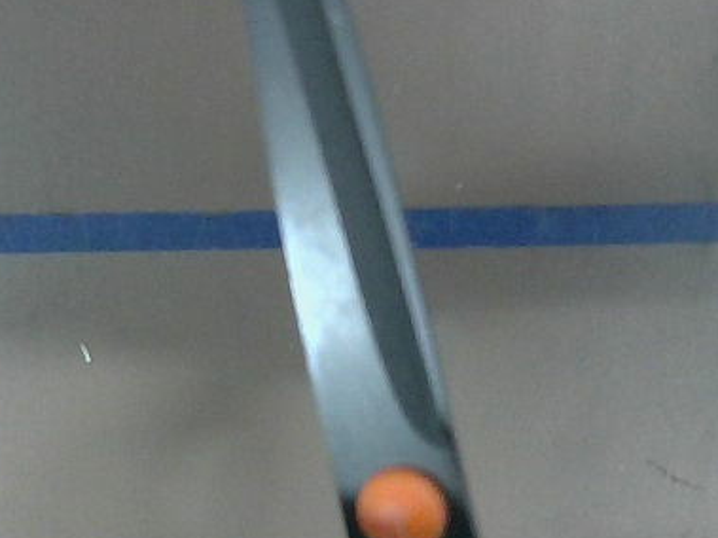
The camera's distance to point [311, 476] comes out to 22.2 centimeters.
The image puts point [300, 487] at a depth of 22.2 centimeters.
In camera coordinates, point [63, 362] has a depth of 21.2 centimeters.
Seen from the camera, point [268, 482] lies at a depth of 22.2 centimeters.
